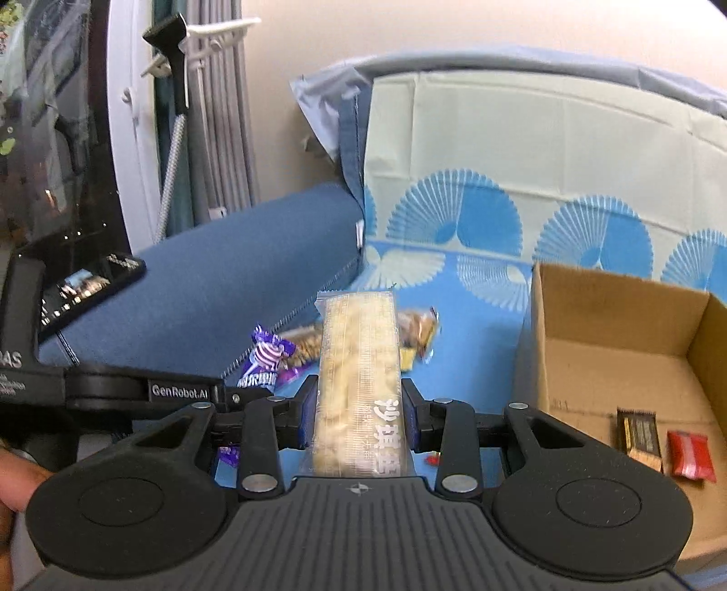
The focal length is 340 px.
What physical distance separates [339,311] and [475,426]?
92 millimetres

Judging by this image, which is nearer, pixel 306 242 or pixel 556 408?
pixel 556 408

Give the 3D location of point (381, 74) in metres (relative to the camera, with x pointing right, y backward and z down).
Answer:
(0.046, -0.620, -0.505)

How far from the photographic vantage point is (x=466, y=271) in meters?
0.63

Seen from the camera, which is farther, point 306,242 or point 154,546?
point 306,242

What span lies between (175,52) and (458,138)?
660 mm

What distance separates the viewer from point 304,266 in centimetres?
49.6

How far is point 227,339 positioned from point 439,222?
46.4 centimetres

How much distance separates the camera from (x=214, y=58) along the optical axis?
0.72 metres

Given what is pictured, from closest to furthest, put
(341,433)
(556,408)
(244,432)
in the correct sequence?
(244,432), (341,433), (556,408)

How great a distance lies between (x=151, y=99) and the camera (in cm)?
70.1

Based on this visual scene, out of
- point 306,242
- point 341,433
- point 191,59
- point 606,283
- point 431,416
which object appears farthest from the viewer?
point 191,59

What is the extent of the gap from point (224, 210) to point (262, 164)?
0.900 feet

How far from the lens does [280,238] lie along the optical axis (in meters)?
0.46

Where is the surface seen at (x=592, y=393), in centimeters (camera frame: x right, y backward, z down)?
(25.2, -29.9, 9.6)

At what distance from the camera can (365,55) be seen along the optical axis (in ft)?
2.35

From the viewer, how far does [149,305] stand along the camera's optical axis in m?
0.28

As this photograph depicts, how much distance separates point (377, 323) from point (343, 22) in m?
0.95

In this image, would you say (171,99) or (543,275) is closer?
(543,275)

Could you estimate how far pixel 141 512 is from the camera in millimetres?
41

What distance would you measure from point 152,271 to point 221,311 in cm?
9.0

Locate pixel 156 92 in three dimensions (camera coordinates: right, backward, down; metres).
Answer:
(-0.568, -0.678, -0.588)

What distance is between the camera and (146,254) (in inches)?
13.34
